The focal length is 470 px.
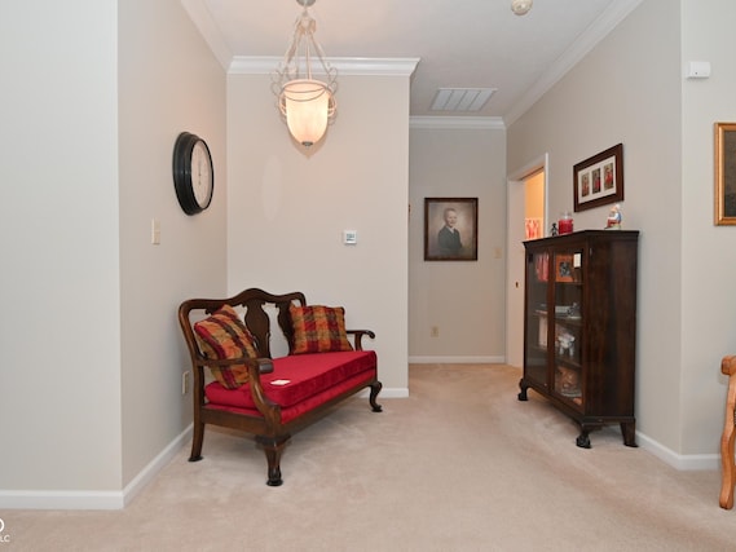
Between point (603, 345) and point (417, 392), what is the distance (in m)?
1.71

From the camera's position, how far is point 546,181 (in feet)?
13.8

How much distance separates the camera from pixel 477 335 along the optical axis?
535 cm

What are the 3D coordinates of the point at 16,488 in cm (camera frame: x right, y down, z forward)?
(-156, 94, 207)

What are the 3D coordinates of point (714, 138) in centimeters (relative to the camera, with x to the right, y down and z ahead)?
(183, -72, 247)

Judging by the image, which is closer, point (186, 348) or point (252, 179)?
point (186, 348)

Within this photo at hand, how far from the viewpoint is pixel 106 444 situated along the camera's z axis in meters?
2.09

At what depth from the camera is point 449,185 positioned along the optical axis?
5.35 m

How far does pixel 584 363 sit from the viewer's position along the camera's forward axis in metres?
2.84

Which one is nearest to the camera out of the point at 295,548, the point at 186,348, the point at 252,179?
the point at 295,548

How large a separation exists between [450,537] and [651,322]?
5.79ft

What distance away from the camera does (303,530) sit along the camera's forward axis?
1909 millimetres

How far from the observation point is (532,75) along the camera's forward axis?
409cm

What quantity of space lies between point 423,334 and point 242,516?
3534mm

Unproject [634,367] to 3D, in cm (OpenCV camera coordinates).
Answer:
(162, 56, 285)

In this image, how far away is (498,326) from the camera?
5.36 metres

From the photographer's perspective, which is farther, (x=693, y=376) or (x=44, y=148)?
(x=693, y=376)

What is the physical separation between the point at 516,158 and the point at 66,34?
416cm

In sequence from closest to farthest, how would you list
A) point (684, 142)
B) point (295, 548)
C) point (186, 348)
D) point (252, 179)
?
point (295, 548) < point (684, 142) < point (186, 348) < point (252, 179)

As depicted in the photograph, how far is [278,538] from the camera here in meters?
1.85

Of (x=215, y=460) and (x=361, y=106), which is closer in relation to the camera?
(x=215, y=460)

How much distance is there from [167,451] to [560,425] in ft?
8.26

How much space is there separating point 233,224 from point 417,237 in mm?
2253
